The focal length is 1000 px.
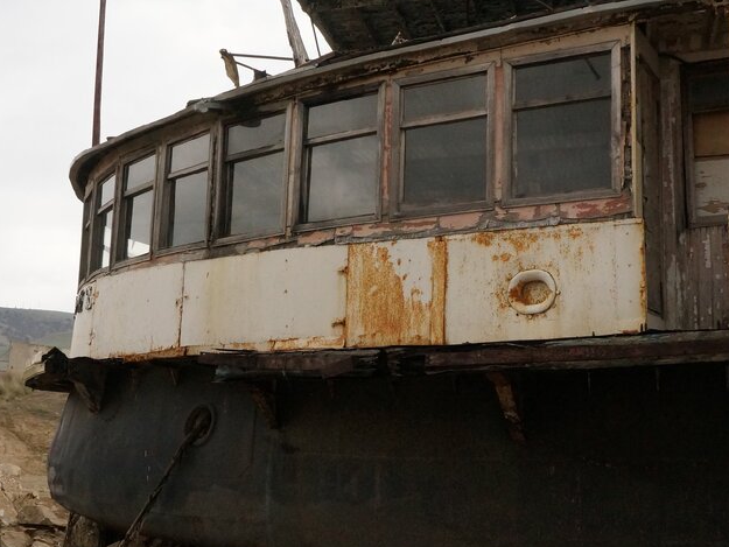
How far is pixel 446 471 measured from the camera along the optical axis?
771cm

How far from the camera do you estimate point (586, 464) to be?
7.23 m

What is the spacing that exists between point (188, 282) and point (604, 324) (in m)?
3.98

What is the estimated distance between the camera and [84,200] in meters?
12.9

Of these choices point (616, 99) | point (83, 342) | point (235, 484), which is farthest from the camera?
point (83, 342)

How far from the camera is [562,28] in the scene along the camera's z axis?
25.3ft

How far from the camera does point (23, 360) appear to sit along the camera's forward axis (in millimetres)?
51057

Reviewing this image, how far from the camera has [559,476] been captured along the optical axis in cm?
730

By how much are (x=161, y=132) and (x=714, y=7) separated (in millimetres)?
5540

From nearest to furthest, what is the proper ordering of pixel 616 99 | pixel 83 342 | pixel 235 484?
pixel 616 99 → pixel 235 484 → pixel 83 342

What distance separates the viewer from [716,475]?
6916 mm

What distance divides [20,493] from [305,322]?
1663 centimetres

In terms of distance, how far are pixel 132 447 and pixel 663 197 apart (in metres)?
5.68

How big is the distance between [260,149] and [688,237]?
385cm

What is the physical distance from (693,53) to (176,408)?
18.2 feet

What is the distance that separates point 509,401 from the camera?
23.1ft

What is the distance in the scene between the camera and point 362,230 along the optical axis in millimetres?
8264

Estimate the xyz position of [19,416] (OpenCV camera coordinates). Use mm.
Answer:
(-13195, 5481, 37629)

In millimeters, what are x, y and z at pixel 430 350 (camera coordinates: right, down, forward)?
(436, 510, 6669)

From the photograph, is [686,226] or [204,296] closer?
[686,226]

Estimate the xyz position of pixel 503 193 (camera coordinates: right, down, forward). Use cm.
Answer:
(105, -61, 767)

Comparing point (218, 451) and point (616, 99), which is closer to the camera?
point (616, 99)
